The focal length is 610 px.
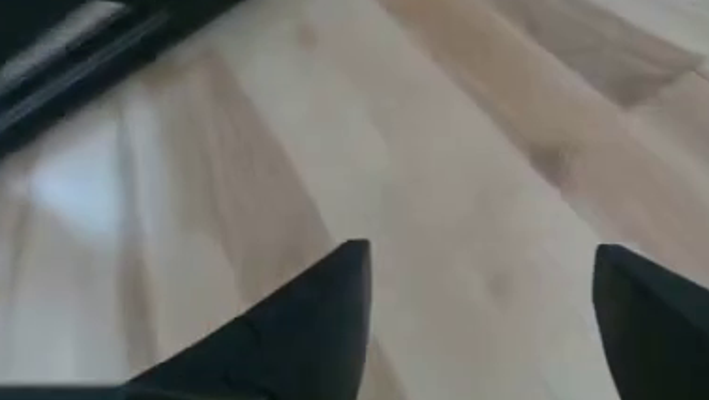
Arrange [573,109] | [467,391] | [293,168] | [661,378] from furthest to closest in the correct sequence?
[293,168] → [573,109] → [467,391] → [661,378]

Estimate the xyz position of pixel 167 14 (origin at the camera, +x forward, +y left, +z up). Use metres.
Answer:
(0.448, 0.132, 0.133)

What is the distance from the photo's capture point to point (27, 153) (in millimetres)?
459

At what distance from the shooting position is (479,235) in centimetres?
23.6

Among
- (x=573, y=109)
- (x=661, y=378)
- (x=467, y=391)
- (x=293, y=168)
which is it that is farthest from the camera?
(x=293, y=168)

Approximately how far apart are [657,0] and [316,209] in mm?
184

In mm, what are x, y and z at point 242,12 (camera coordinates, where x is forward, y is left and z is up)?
(441, 78, 134)

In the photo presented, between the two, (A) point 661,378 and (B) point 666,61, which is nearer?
(A) point 661,378

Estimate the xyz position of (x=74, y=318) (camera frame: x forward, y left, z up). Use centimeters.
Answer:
(32.2, 13.6, -5.7)

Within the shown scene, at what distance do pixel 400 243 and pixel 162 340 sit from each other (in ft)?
0.380

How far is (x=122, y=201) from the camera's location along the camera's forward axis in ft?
1.197

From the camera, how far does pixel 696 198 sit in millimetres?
201

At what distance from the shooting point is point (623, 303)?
89mm

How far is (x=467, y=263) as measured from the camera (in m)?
0.231

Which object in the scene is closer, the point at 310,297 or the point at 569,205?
the point at 310,297

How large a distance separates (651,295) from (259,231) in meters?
0.231

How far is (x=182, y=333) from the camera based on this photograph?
0.281m

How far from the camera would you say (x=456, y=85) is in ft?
0.955

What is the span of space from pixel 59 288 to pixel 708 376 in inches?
13.31

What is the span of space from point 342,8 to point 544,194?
0.209 meters

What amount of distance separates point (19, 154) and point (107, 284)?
0.193 meters

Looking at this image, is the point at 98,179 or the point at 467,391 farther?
the point at 98,179

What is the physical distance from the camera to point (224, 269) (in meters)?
0.292
